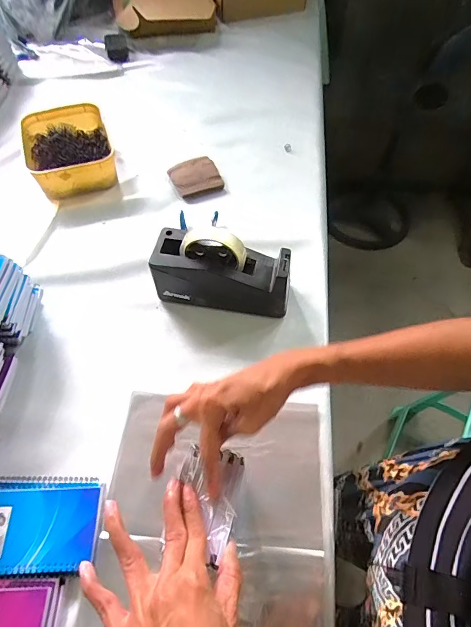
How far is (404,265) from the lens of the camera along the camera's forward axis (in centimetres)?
180.2

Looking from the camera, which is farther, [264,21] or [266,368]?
[264,21]

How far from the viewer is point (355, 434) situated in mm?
1312

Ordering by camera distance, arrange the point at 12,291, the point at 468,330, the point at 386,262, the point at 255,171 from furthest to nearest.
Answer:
the point at 386,262, the point at 255,171, the point at 12,291, the point at 468,330

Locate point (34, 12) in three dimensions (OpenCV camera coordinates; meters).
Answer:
(-0.571, -0.856, 1.099)

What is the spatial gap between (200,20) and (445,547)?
4.281 ft

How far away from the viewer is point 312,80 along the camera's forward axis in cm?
103.6

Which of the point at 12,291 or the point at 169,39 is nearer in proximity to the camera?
the point at 12,291

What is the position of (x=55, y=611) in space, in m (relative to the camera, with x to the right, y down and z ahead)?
(-0.184, 0.304, 0.395)

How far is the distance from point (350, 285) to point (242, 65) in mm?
1023

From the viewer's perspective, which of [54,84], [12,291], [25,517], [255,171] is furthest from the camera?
[54,84]

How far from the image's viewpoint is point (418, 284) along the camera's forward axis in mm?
1741

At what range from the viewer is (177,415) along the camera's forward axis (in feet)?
1.148

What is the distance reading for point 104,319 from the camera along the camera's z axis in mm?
626

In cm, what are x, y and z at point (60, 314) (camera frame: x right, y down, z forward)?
(-28.0, 0.2, 62.1)

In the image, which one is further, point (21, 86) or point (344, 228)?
point (344, 228)

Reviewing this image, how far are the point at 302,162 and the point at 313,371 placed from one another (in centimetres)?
63.9

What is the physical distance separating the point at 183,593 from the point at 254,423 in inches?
5.09

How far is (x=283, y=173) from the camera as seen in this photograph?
0.842 metres

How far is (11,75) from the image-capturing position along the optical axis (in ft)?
3.368

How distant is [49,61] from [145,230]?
2.422 ft

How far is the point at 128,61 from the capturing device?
1069mm

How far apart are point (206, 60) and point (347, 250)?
1.074 meters
